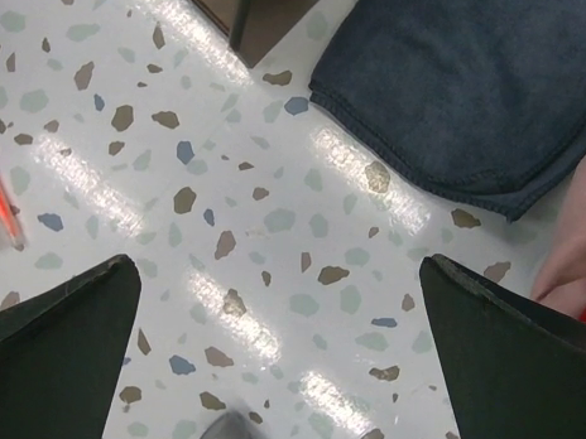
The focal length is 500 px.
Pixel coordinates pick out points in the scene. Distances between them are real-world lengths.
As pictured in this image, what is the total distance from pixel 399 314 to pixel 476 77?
0.522ft

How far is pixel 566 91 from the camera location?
30.5 cm

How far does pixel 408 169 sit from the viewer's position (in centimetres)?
31.7

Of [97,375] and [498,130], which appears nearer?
[97,375]

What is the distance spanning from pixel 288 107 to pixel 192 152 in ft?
0.234

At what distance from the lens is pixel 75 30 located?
1.103 feet

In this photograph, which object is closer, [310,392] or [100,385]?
[100,385]

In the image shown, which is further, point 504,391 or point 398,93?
point 398,93

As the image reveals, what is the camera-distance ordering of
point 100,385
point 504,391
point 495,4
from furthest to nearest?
point 495,4
point 100,385
point 504,391

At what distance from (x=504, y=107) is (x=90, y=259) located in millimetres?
292

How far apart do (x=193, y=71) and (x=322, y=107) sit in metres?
0.091

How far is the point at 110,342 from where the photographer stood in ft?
0.413

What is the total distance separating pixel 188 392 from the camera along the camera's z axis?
1.126ft

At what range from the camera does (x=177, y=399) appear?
13.54 inches

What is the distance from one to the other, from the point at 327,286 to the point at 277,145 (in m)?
0.100

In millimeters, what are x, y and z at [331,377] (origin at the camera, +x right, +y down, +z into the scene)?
(26, 106, 336)

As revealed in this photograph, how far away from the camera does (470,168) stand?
31.1cm

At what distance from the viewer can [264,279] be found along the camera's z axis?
0.336m

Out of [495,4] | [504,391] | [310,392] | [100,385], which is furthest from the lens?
[310,392]

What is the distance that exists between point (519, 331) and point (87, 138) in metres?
0.318

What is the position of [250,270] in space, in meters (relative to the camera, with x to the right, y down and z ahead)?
(-0.029, 0.034, 0.336)

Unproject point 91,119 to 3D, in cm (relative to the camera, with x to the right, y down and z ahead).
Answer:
(-14.0, -7.0, 33.9)

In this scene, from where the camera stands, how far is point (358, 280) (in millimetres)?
331
